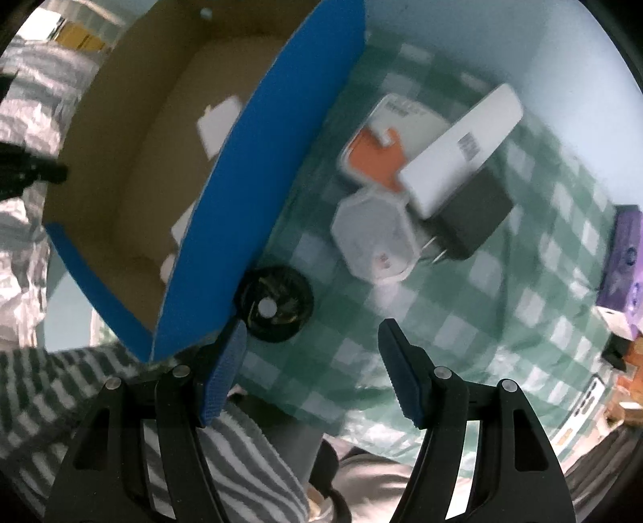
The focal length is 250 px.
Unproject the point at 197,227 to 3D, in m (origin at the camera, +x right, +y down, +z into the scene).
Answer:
(-0.053, -0.015, 0.104)

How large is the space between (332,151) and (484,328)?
0.205 meters

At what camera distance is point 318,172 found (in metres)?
0.199

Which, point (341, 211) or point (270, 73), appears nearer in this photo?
point (270, 73)

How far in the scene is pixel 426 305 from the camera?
0.612ft

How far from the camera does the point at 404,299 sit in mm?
190

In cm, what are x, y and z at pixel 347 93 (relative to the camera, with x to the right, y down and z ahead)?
(3.2, -15.5, 19.1)

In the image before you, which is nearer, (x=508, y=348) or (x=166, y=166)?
(x=508, y=348)

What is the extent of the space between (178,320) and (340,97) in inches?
8.69

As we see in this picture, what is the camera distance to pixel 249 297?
18.6cm

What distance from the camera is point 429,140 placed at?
0.506 ft

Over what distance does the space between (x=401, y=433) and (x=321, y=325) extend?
0.142 meters

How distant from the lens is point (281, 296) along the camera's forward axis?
182mm

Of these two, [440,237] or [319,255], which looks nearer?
[440,237]

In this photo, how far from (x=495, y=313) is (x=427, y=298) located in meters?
0.072

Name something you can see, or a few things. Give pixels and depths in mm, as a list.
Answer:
- orange-and-white adapter (378, 155): 163 mm
- long white block (462, 149): 144 mm
- white hexagonal plug (374, 237): 160 mm
- black round reel (275, 304): 181 mm
- checked tablecloth (502, 322): 171 mm
- black charger (474, 211): 140 mm

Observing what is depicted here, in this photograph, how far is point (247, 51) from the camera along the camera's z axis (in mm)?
205

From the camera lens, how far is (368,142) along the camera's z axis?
163 millimetres
